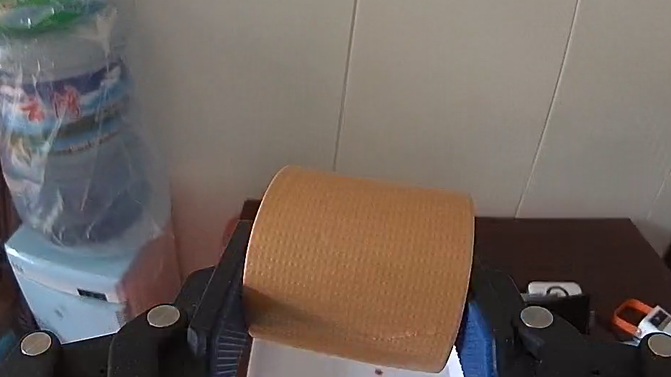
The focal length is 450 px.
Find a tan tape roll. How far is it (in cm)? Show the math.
Location: (354, 266)
Opposite edges: (247, 251), (467, 287)
Apparent span = sqrt((467 - 247)^2 + (287 - 251)^2) = 223 px
Physical span: about 4.8 cm
Depth = focal length * physical span / apparent span = 450 * 4.8 / 223 = 9.7 cm
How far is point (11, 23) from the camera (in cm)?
42.3
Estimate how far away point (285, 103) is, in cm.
76.3
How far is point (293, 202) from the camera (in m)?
0.099
